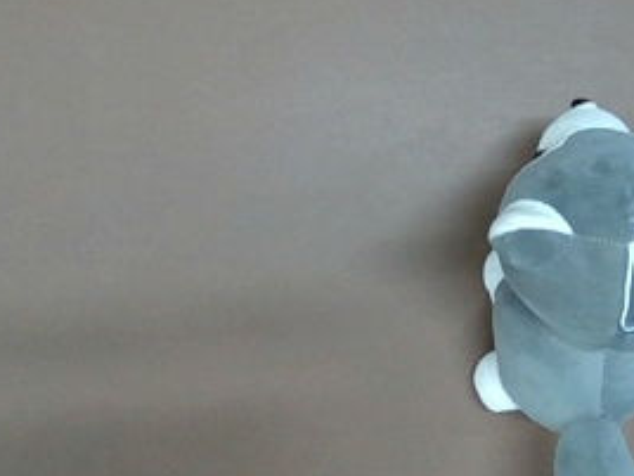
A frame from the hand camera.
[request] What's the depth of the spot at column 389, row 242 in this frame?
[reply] approx. 61.0 cm
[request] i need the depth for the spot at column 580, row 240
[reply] approx. 45.8 cm
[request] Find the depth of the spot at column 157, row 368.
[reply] approx. 61.7 cm
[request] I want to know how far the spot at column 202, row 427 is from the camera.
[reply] approx. 61.9 cm
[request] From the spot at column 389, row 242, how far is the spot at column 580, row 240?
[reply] approx. 17.4 cm
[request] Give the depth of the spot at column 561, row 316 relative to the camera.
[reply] approx. 48.5 cm
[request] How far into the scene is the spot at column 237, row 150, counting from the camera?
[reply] approx. 60.8 cm
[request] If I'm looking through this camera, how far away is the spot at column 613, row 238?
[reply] approx. 45.5 cm
